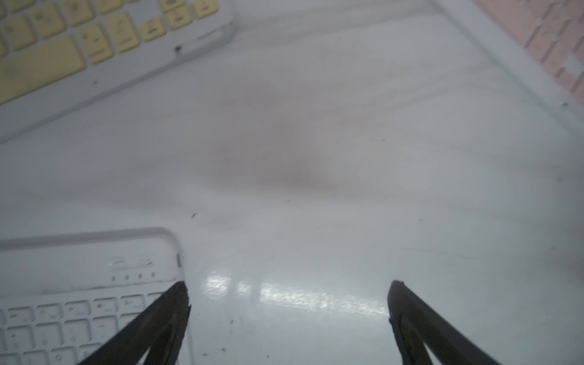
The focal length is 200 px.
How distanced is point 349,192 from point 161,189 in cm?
12.8

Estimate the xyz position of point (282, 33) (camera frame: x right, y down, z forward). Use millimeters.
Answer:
(-5, -88, 132)

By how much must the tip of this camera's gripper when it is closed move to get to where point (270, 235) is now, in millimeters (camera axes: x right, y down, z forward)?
(-14, -13, 49)

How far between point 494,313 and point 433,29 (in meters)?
0.215

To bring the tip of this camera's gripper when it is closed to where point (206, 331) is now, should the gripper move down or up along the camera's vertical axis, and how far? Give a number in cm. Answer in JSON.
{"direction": "down", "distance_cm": 5.3}

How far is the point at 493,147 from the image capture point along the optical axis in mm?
154

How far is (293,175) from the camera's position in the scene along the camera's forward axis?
141mm

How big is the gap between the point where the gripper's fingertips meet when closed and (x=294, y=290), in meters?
0.062

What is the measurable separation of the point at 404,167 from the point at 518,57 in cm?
11.0

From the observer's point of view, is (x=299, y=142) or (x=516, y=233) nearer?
(x=299, y=142)

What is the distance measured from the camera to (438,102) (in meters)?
0.146

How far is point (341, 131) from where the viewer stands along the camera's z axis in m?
0.141

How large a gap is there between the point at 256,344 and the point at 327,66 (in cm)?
19.3

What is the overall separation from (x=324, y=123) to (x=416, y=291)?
142 mm

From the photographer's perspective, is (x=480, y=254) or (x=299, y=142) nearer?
(x=299, y=142)

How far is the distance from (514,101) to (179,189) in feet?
0.814

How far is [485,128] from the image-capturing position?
0.498 feet

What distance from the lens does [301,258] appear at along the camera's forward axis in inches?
5.84

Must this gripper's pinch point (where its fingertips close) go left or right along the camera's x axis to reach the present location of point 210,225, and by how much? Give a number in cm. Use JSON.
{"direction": "left", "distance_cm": 5.4}

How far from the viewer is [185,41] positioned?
4.98 inches

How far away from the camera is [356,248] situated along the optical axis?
15.1cm

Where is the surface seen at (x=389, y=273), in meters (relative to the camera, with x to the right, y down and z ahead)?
(0.076, 0.069, 0.156)

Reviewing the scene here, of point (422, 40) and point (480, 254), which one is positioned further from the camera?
point (480, 254)

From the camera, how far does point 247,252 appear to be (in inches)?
5.67

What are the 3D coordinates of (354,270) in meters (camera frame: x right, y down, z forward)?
(0.049, 0.065, 0.153)
